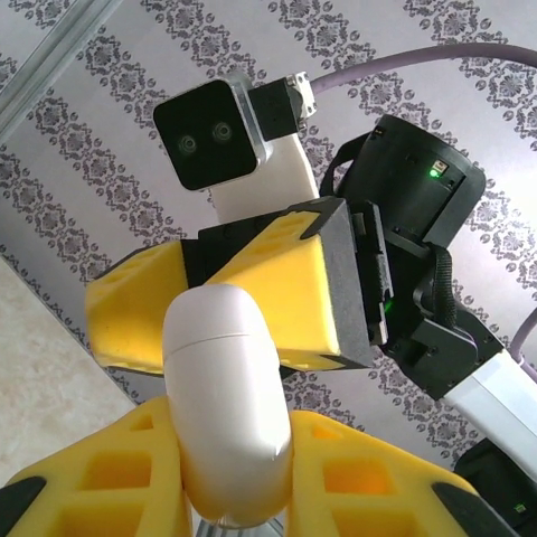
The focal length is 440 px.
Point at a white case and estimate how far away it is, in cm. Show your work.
Position in the image: (226, 415)
Opposite edges: (172, 416), (284, 395)
Size in pixels = √((284 - 172)² + (416 - 395)²) = 114 px
True size ≈ 2.0 cm
Distance from the camera = focal length × true size / size in pixels = 440 × 2.0 / 114 = 7.7 cm
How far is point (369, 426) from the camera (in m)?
0.735
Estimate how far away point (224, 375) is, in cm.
7.4
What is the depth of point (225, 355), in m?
0.075
